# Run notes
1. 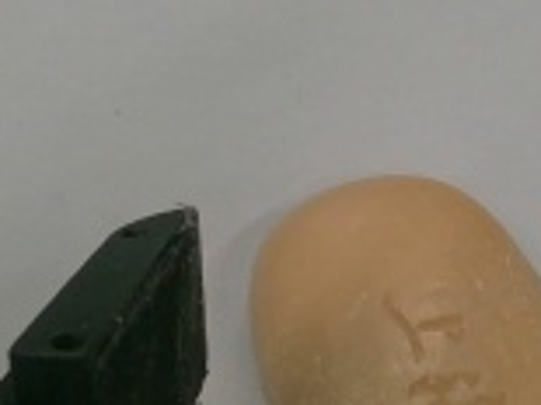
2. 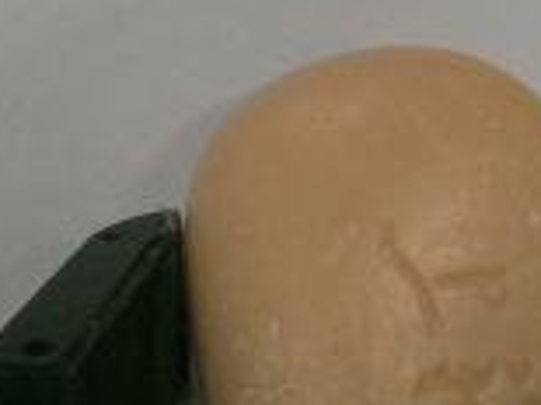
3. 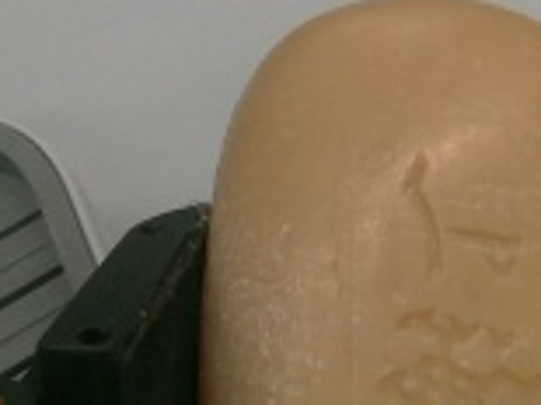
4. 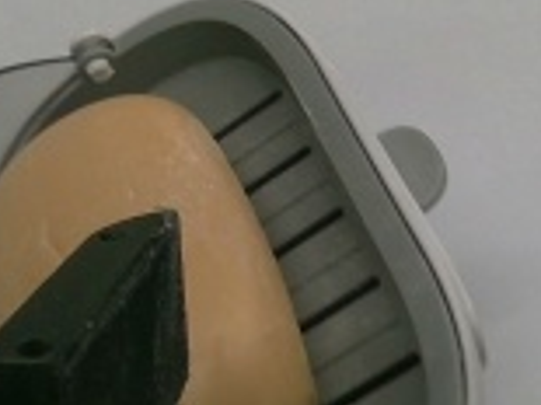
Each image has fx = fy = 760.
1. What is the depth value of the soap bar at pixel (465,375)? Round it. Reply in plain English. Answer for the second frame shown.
0.07 meters or so.
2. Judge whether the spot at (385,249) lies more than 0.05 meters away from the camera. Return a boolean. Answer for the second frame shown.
true
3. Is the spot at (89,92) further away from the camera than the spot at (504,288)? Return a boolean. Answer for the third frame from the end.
true
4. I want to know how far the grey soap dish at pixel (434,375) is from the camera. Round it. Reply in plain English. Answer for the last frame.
Roughly 0.13 meters from the viewpoint.
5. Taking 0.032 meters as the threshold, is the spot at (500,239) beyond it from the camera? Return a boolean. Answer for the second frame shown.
true
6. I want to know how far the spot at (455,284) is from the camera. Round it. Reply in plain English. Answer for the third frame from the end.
About 0.07 meters.
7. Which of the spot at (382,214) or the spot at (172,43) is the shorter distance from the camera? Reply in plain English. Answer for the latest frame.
The spot at (382,214), I think.
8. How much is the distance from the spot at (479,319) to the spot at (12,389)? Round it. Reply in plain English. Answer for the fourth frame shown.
roughly 0.14 meters
